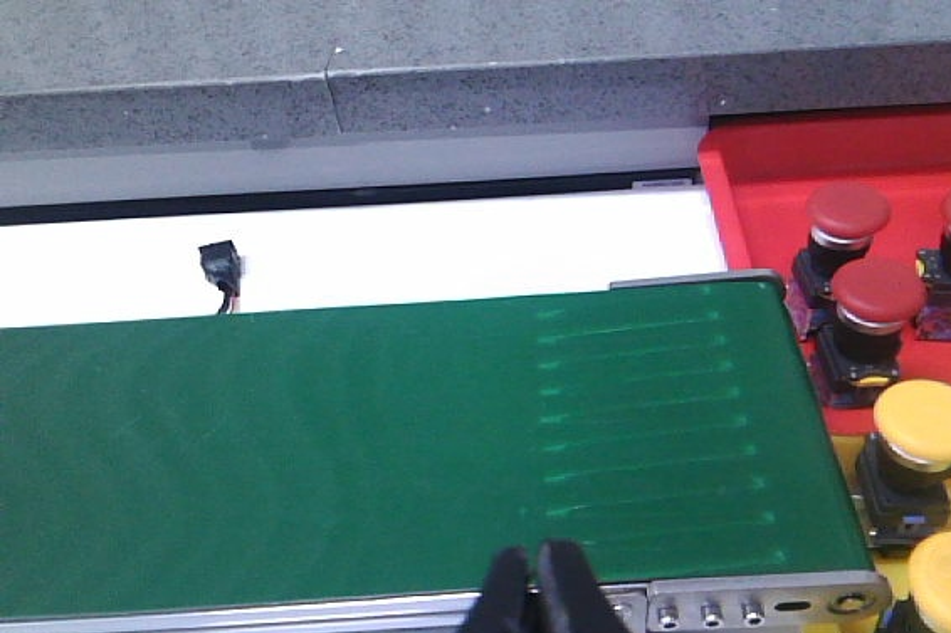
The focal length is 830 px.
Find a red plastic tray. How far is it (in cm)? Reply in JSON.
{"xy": [763, 163], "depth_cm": 52.3}
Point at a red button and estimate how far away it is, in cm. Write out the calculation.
Location: (849, 210)
Edges: (809, 210), (889, 210)
Size in pixels = 889 - 809 = 80 px
True size ~ 3.6 cm
Depth = focal length * true size / size in pixels = 830 * 3.6 / 80 = 37.4 cm
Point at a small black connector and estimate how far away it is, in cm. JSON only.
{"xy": [222, 264], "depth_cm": 49.8}
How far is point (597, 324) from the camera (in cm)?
36.1
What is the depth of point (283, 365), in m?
0.356
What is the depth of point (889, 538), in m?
0.336
